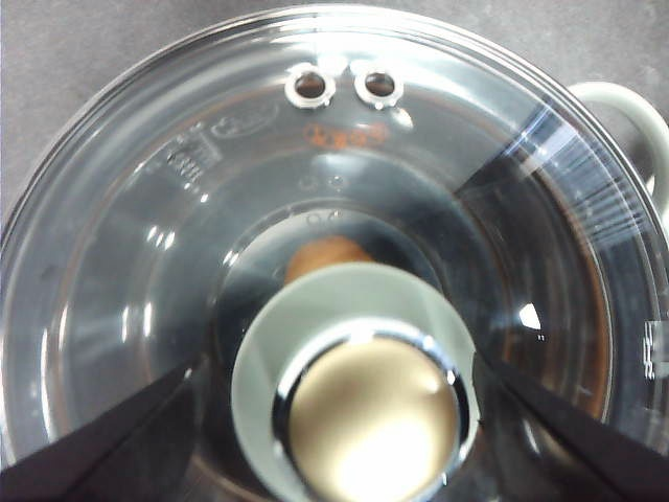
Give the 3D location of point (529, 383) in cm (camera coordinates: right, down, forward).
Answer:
(4.0, 3.0, 10.6)

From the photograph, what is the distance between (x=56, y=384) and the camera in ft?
0.568

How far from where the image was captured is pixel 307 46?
15.8cm

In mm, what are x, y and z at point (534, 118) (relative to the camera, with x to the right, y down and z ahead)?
(68, -48, 174)

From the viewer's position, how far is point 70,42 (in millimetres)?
297

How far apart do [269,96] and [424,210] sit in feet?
0.380

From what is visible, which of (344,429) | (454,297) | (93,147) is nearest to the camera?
(344,429)

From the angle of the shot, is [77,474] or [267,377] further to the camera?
[267,377]

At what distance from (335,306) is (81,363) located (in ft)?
0.400

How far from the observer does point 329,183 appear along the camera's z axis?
25.2cm

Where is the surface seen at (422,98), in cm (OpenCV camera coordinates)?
(2.7, -5.5, 17.4)

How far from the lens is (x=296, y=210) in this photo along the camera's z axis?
26.3cm

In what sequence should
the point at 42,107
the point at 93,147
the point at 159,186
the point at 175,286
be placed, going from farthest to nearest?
the point at 42,107
the point at 175,286
the point at 159,186
the point at 93,147

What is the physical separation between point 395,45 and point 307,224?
0.125m

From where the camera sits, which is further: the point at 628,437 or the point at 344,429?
the point at 344,429

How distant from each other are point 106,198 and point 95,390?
79mm

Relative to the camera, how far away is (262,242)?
0.864ft

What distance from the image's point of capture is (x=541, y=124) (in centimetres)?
17.5

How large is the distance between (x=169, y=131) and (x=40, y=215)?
2.00 inches

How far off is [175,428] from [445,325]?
0.070 metres

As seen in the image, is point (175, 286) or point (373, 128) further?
point (175, 286)

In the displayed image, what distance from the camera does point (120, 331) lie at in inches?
8.15

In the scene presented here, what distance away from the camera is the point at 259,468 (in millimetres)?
131
